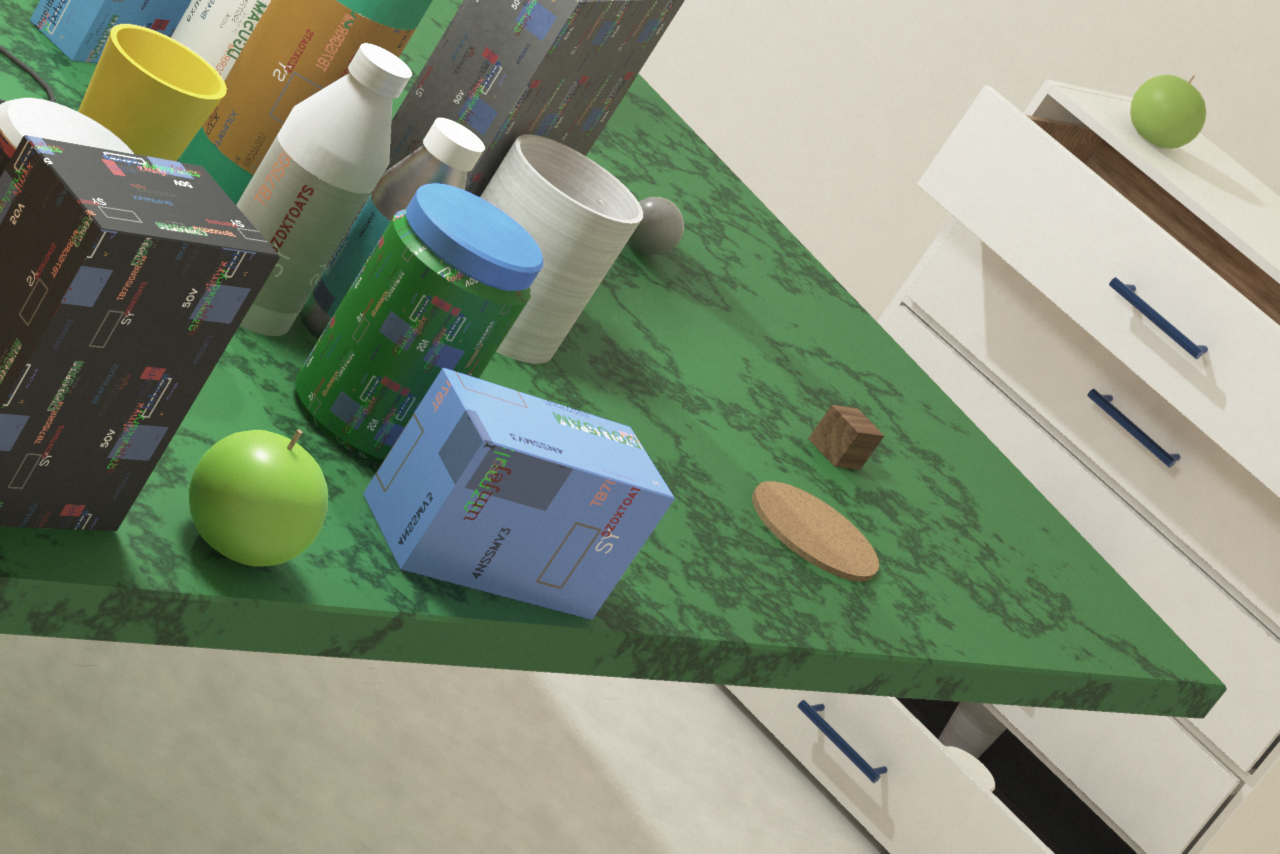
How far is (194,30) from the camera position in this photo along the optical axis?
1625 millimetres

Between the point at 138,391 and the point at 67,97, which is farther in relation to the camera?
the point at 67,97

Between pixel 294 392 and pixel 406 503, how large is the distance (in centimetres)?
12.1

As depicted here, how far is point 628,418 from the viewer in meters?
1.673

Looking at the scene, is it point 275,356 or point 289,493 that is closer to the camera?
point 289,493

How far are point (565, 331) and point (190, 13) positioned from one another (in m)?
0.285

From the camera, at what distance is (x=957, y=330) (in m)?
3.087

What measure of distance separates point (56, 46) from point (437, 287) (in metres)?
0.394

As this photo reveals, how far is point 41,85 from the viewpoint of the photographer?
159.4 centimetres

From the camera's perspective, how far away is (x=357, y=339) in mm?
1411

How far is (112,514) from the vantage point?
1228 mm

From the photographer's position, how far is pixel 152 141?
4.769 ft

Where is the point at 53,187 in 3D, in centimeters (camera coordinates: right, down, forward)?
(-23.5, -9.6, 112.8)

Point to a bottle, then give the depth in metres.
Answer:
(320, 181), 1.447 metres

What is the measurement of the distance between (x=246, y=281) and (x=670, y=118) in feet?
3.568

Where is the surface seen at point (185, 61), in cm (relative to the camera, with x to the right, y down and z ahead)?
(-24.1, -19.4, 149.4)

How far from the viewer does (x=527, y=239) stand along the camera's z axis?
4.707ft

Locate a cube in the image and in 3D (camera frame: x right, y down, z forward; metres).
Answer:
[846, 437], at (0.131, 0.007, 1.792)

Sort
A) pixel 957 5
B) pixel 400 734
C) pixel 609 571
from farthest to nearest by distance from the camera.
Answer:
pixel 957 5 > pixel 400 734 > pixel 609 571
